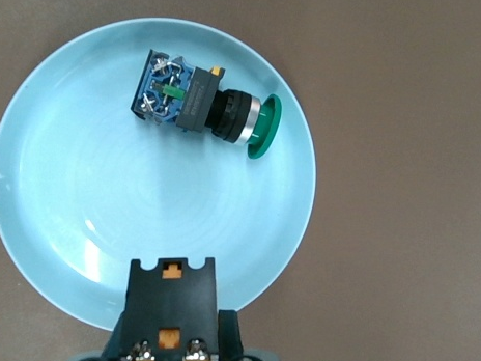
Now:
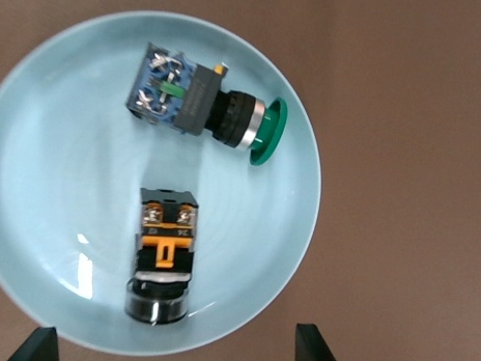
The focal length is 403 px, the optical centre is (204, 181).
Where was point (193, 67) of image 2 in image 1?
[192, 70]
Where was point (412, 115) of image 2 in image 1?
[401, 103]
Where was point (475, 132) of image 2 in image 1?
[461, 117]
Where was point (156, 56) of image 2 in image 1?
[157, 61]
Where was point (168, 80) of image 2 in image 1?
[169, 83]
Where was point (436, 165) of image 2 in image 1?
[425, 150]
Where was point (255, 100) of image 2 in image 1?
[251, 98]
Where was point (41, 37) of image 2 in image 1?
[48, 45]
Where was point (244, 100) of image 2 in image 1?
[240, 98]
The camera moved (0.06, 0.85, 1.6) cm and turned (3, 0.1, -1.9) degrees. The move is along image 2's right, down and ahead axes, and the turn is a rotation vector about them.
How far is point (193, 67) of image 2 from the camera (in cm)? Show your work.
In image 1: (192, 70)
Lens distortion: small
With the camera's turn undone = (192, 70) rotated by (-3, -0.1, 1.9) degrees = (195, 92)
Parallax in y = 92 - 67 = 25 px
Pixels from centre = 92 - 181 = -89 px
Depth = (focal length * move down - pixels from centre * move ahead) / parallax = (403 * 0.85 - (-89) * 1.6) / 25 = (342.55 - (-142.4)) / 25 = 484.95 / 25 = 19.4 cm
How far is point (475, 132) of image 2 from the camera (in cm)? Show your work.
In image 1: (461, 117)
Lens distortion: small
With the camera's turn undone = (461, 117) rotated by (-3, -0.1, 1.9) degrees = (460, 147)
Parallax in x = 460 - 475 = -15 px
Pixels from centre = 460 - 204 = 256 px
Depth = (focal length * move right - pixels from centre * move ahead) / parallax = (403 * 0.06 - 256 * 1.6) / (-15) = (24.18 - 409.6) / (-15) = -385.42 / (-15) = 25.7 cm
